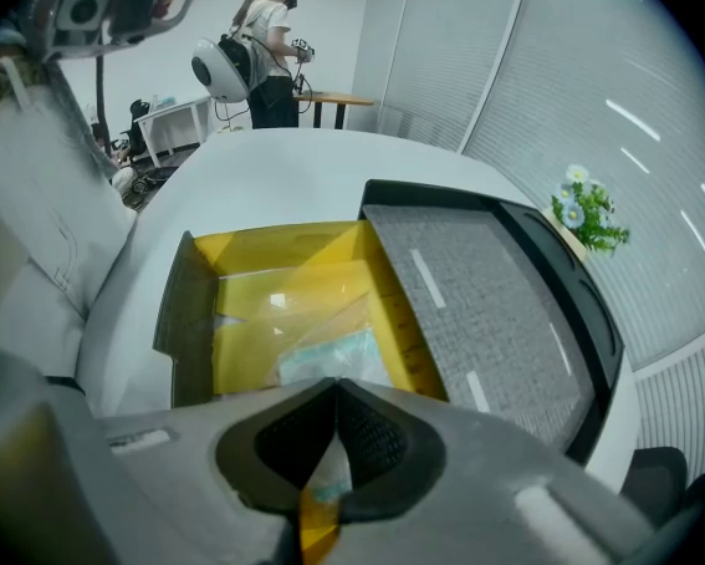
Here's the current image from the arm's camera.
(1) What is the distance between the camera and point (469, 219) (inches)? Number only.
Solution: 5.6
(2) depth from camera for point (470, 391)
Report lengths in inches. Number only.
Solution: 2.6
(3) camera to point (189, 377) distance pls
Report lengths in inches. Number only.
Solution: 3.0
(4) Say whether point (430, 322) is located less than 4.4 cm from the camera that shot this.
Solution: Nope.
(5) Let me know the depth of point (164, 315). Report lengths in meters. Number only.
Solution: 0.067
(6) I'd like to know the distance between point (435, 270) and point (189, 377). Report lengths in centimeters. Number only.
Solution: 15.0
